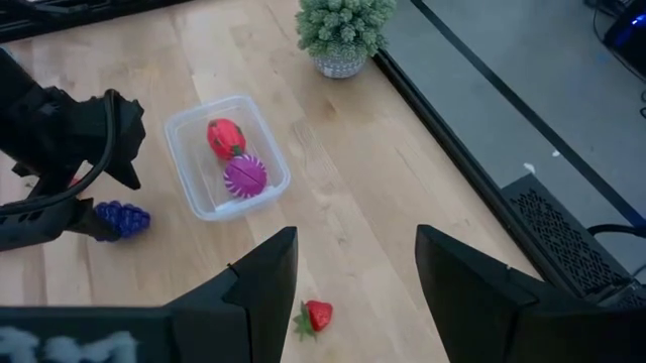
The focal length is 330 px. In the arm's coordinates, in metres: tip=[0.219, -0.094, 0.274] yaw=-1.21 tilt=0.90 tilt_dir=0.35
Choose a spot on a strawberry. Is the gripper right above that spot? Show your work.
Strawberry: at (313, 321)
Spot straight below the gripper: (331, 337)
Error right in the picture ≈ -0.020 m
Error up in the picture ≈ 0.014 m
Picture right, in the arm's axes = (cos(yaw), sin(yaw)) = (cos(-1.21), sin(-1.21)) = (0.353, -0.936)
Picture up, in the arm's axes = (-sin(yaw), cos(yaw)) = (0.936, 0.353)
Move = error right * picture right + error up * picture up = -0.020 * (0.353, -0.936) + 0.014 * (0.936, 0.353) = (0.006, 0.024) m
Target = tip + move = (0.219, -0.094) + (0.006, 0.024) = (0.225, -0.070) m
Length of the move = sqrt(0.006^2 + 0.024^2) = 0.025 m
Lined up (within 0.02 m)? 0.025 >= 0.02, so no
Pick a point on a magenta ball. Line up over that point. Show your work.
Magenta ball: at (245, 171)
Spot straight below the gripper: (331, 337)
Error right in the picture ≈ -0.106 m
Error up in the picture ≈ 0.179 m
Picture right, in the arm's axes = (cos(yaw), sin(yaw)) = (cos(-1.21), sin(-1.21)) = (0.353, -0.936)
Picture up, in the arm's axes = (-sin(yaw), cos(yaw)) = (0.936, 0.353)
Move = error right * picture right + error up * picture up = -0.106 * (0.353, -0.936) + 0.179 * (0.936, 0.353) = (0.130, 0.162) m
Target = tip + move = (0.219, -0.094) + (0.130, 0.162) = (0.349, 0.068) m
Length of the move = sqrt(0.130^2 + 0.162^2) = 0.208 m
Already lined up (within 0.02 m)? 0.208 >= 0.02, so no
